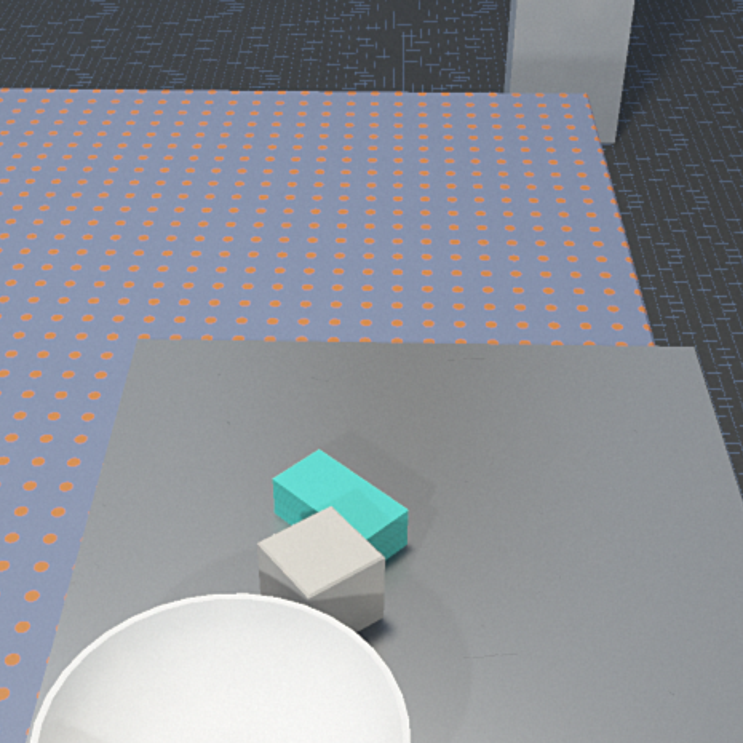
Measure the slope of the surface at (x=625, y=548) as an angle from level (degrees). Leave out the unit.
0
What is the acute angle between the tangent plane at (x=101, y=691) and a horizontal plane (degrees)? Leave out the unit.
57
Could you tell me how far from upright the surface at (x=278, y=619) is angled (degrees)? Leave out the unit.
23
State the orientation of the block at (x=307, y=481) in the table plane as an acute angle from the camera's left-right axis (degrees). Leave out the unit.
45
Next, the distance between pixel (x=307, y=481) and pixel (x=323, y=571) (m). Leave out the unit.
0.084
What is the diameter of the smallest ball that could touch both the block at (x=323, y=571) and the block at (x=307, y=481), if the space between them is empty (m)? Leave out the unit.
0.005
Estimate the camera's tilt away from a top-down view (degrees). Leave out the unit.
53
